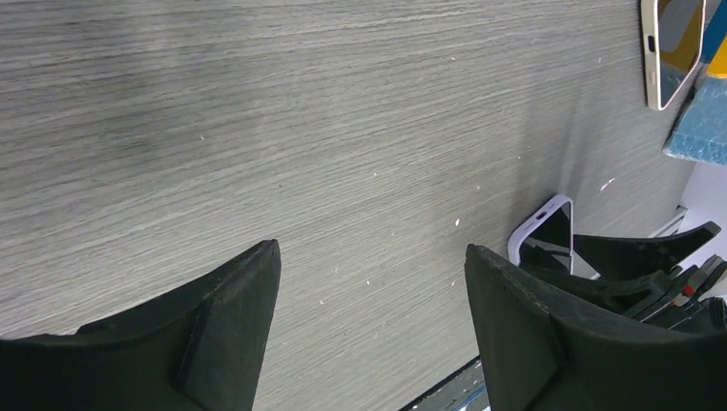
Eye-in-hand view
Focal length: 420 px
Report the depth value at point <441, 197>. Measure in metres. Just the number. 0.280
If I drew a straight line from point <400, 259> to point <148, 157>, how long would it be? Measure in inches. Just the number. 6.7
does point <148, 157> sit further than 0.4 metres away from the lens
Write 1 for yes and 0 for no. 0
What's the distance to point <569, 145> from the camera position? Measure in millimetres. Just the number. 350
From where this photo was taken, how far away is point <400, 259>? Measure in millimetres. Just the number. 284
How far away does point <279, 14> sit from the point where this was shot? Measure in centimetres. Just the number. 16.8
